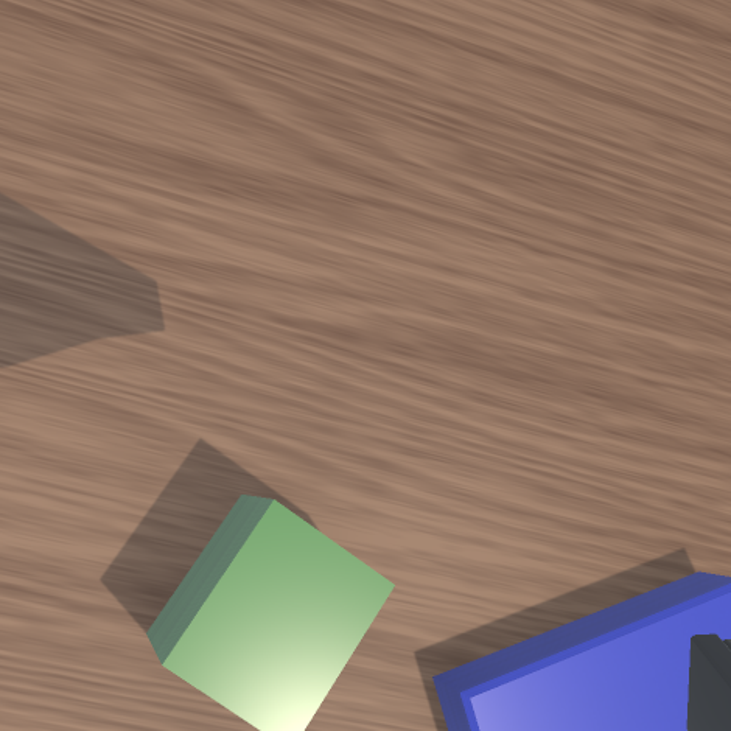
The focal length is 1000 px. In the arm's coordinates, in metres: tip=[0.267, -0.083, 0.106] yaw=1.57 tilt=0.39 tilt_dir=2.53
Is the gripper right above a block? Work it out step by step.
Block: pixel (268, 616)
Spot straight below the gripper: (164, 560)
Gap right in the picture ≈ 0.016 m
Gap up in the picture ≈ -0.008 m
Picture right, in the arm's axes = (cos(yaw), sin(yaw)) = (cos(1.57), sin(1.57)) = (0.001, 1.000)
Picture up, in the arm's axes = (-sin(yaw), cos(yaw)) = (-1.000, 0.001)
Move = gap right * picture right + gap up * picture up = 0.016 * (0.001, 1.000) + (-0.008) * (-1.000, 0.001) = (0.008, 0.016) m
Goal = tip + move = (0.267, -0.083) + (0.008, 0.016) = (0.275, -0.067) m
Length of the move = sqrt(0.008^2 + 0.016^2) = 0.018 m
Lined up (within 0.02 m)? 0.018 < 0.02, so yes
